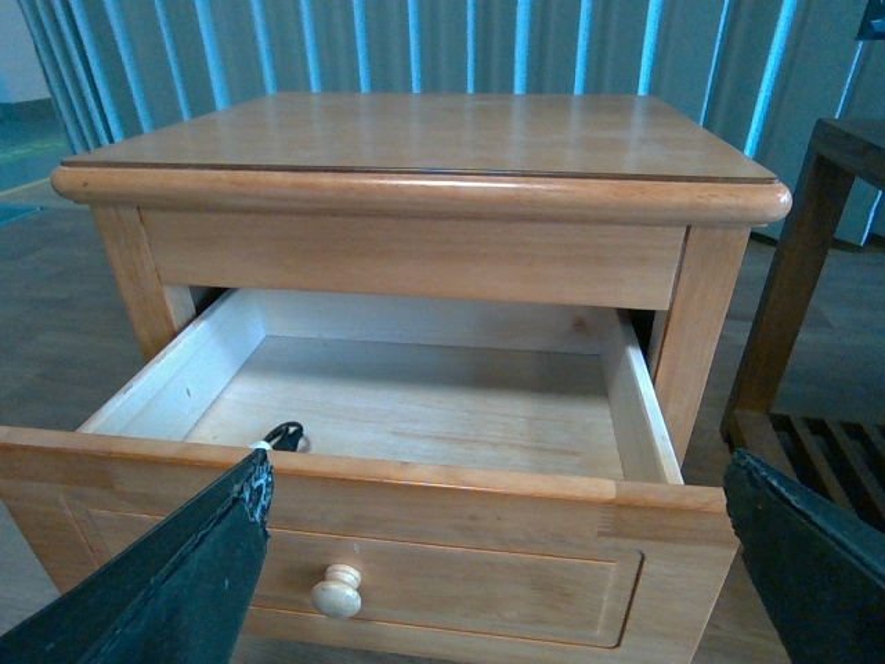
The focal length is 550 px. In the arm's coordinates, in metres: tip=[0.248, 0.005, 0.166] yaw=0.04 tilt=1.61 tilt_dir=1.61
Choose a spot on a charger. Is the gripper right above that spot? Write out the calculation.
Charger: pixel (284, 437)
Where the gripper would land: below the picture
Gap right in the picture ~ -0.128 m
Gap up in the picture ~ 0.236 m
Picture right, in the arm's axes = (cos(yaw), sin(yaw)) = (cos(0.04), sin(0.04)) = (0.999, 0.040)
Picture up, in the arm's axes = (-sin(yaw), cos(yaw)) = (-0.040, 0.999)
Move = gap right * picture right + gap up * picture up = -0.128 * (0.999, 0.040) + 0.236 * (-0.040, 0.999) = (-0.137, 0.231) m
Goal = tip + move = (0.248, 0.005) + (-0.137, 0.231) = (0.111, 0.236) m
Length of the move = sqrt((-0.137)**2 + 0.231**2) = 0.269 m
Lined up (within 0.02 m)? 0.269 >= 0.02, so no
